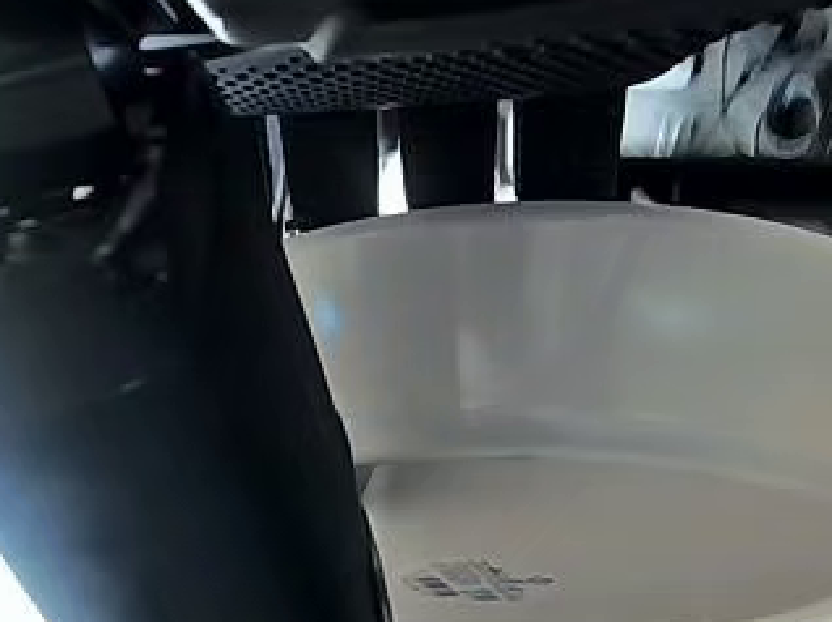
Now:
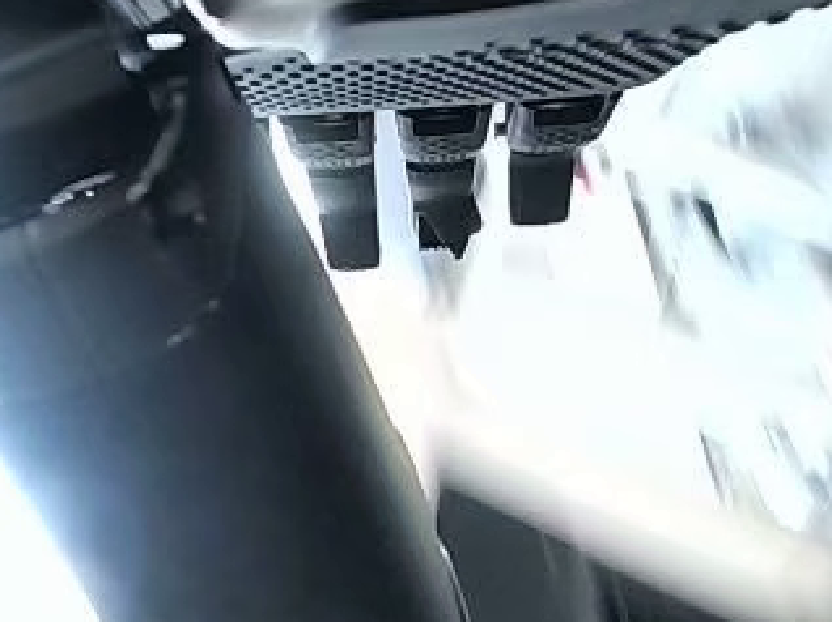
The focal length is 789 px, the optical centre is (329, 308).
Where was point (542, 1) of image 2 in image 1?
on the gripper
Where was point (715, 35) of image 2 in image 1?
on the gripper
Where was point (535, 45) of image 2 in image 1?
on the gripper
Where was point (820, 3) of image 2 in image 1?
on the gripper
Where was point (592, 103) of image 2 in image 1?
on the gripper
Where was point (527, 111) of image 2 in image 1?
on the gripper
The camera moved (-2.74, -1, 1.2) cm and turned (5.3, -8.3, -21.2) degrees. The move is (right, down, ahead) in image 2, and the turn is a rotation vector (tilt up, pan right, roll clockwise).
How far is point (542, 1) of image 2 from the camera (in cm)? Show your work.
In image 1: it moves with the camera, so can't triangulate
Depth ≈ 5.6 cm
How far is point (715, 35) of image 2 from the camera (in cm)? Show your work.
In image 1: it moves with the camera, so can't triangulate
Depth ≈ 6.9 cm
